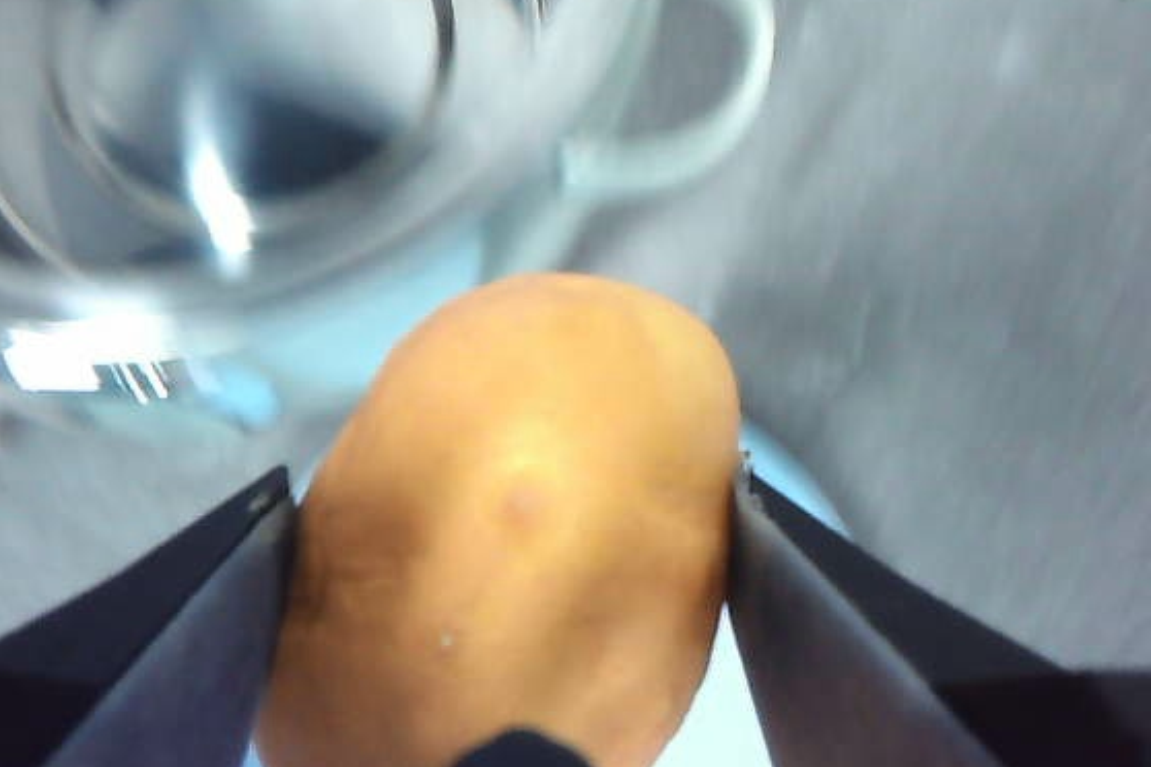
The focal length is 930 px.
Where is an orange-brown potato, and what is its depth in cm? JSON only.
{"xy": [516, 532], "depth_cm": 10.2}
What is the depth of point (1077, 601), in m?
0.30
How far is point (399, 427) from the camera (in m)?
0.11
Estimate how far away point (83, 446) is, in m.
0.32
